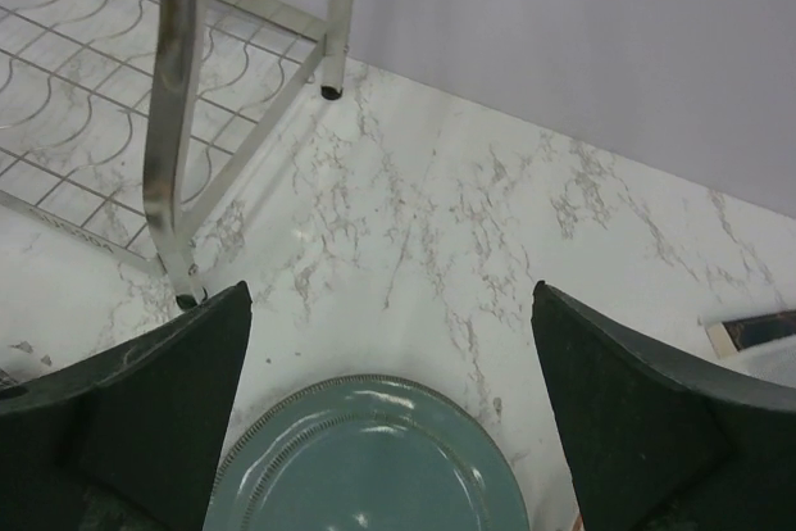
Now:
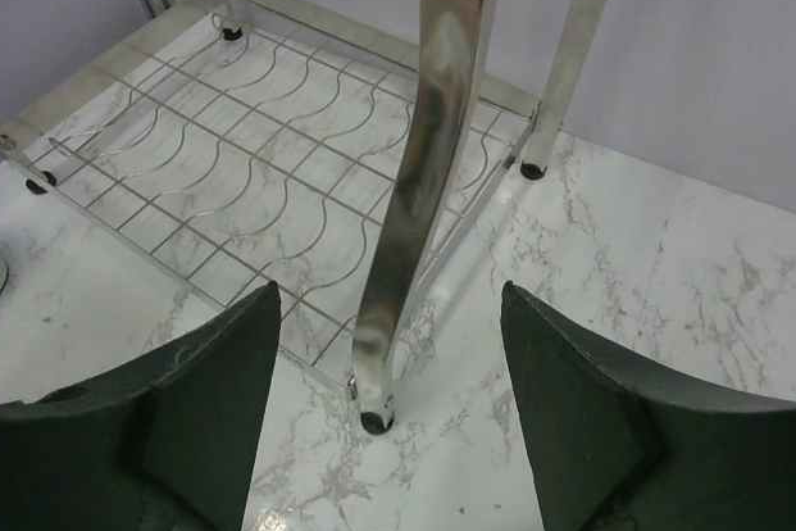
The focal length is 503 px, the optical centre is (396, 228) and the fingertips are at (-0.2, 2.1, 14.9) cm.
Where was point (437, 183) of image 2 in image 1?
[187, 40]
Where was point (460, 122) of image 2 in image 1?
out of view
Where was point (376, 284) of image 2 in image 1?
[151, 160]
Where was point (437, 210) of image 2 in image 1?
[190, 80]
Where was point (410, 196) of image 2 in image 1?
[167, 52]
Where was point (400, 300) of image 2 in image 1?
[171, 172]
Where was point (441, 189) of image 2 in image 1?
[191, 50]
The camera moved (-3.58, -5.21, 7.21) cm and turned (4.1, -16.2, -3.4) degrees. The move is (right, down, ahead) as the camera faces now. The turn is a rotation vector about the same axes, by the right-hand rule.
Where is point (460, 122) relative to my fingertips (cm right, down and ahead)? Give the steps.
Same point in image 1: out of view, so can't triangulate
Depth by eye ≈ 16.4 cm
Right of the camera = (x − centre x) × depth / focal length = (460 − 396) × 16.4 / 503 = 2.1 cm
Down from the camera = (y − centre y) × depth / focal length = (122 − 228) × 16.4 / 503 = -3.5 cm
From the fingertips = (right, down, depth) − fingertips = (2.1, -3.5, 16.4) − (-0.2, 2.1, 14.9) = (2.3, -5.6, 1.5) cm
Between the fingers? no
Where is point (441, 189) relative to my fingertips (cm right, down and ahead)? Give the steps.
Same point in image 1: (191, 50)
Lens distortion: small
Without the rotation = (191, 50) rotated by (-4.1, 16.2, 3.4) degrees = (355, 93)
Shift in y = 93 − 189 = -96 px
Pixels from centre = 93 − 228 = -135 px
Depth = (focal length × move down − pixels from centre × move ahead) / shift = (503 × (-5.21) − (-135) × 7.21) / (-96) = (-2620.63 − (-973.35)) / (-96) = -1647.28 / (-96) = 17.2 cm
Right of the camera = (x − centre x) × depth / focal length = (441 − 396) × 17.2 / 503 = 1.5 cm
Down from the camera = (y − centre y) × depth / focal length = (189 − 228) × 17.2 / 503 = -1.3 cm
From the fingertips = (right, down, depth) − fingertips = (1.5, -1.3, 17.2) − (-0.2, 2.1, 14.9) = (1.7, -3.4, 2.3) cm
Between the fingers? no
